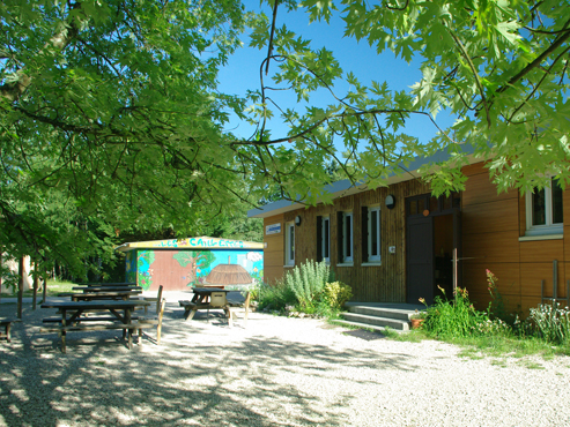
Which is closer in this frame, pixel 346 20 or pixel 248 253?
pixel 346 20

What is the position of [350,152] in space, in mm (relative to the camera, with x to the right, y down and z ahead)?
(545, -500, 3706)

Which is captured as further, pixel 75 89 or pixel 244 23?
pixel 244 23

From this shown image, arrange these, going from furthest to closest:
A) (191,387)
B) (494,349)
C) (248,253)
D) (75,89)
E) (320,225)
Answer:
(248,253) > (320,225) > (494,349) > (191,387) > (75,89)

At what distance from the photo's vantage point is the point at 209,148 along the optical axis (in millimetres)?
3315

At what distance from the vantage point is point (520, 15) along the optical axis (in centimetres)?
267

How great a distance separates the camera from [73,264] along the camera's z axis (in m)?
4.88

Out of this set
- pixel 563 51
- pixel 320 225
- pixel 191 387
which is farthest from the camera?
pixel 320 225

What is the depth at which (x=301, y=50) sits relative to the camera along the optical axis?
3641 mm

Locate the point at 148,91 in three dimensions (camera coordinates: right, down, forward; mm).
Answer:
(-1048, -941, 3554)

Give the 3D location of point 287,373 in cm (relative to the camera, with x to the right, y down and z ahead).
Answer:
(3, 189, 535)

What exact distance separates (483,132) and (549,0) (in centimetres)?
93

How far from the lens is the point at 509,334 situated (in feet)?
22.9

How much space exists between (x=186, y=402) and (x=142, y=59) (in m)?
4.46

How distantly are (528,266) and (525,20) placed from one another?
563cm

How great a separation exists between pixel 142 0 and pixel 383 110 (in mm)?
5237

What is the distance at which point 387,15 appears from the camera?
88.9 inches

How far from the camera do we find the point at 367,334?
815cm

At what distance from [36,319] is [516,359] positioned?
10849 millimetres

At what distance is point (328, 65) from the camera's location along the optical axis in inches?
143

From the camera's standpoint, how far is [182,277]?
25.9 metres

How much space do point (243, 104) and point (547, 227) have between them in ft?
17.6

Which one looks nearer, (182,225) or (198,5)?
(182,225)
